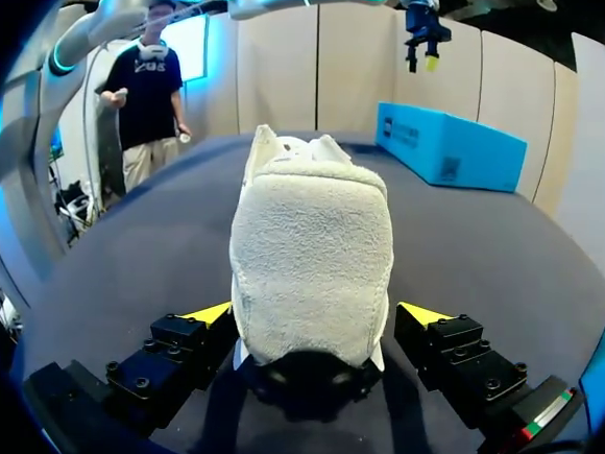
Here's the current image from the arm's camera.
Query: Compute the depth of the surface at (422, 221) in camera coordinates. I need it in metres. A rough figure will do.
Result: 0.25 m
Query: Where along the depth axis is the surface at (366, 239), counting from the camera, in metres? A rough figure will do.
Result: 0.06 m
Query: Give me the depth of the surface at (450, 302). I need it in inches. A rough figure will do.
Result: 6 in
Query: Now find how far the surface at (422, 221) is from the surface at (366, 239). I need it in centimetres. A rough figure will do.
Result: 24 cm
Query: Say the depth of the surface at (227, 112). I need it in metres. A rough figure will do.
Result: 1.69 m
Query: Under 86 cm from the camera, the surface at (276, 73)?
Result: no
